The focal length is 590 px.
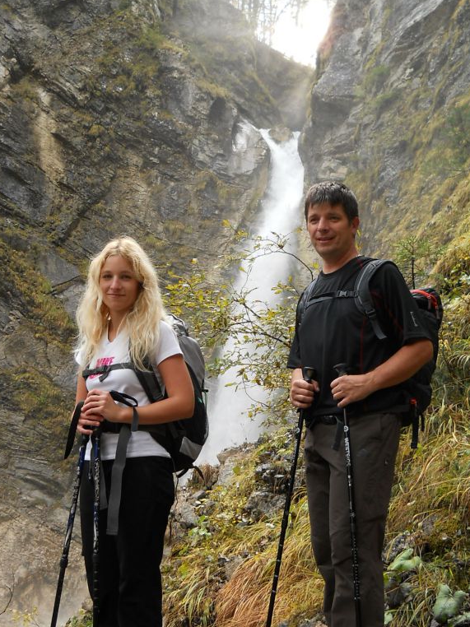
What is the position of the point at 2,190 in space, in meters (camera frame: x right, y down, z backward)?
(-7.01, -3.72, -17.85)

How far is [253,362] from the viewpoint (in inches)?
261

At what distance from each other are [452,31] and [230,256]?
43.6 ft

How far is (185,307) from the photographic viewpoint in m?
6.25

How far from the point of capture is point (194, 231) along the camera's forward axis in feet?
68.8

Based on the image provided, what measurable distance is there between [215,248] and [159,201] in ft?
8.41

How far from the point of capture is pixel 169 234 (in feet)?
67.5

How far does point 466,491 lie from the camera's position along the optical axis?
361cm

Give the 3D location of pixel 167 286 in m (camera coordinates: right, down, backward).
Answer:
(-0.65, -0.26, -5.67)

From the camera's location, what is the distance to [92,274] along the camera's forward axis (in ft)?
9.29

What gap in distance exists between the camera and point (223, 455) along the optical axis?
8.66 m

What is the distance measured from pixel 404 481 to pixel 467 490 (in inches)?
28.2

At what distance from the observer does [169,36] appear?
23654 mm

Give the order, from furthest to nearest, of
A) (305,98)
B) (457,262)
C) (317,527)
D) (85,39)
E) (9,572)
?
(305,98)
(85,39)
(9,572)
(457,262)
(317,527)

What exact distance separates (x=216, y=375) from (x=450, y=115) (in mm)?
10095

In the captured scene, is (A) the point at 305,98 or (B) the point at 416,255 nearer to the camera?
(B) the point at 416,255

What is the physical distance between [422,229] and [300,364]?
10132 millimetres

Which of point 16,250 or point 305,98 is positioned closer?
point 16,250

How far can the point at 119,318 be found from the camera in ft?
9.11

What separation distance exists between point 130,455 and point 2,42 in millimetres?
20147

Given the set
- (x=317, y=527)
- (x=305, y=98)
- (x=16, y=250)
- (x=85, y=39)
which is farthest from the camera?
(x=305, y=98)

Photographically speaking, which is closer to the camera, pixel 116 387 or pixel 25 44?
pixel 116 387

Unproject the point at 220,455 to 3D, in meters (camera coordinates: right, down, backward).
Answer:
(-0.22, 2.10, -8.77)
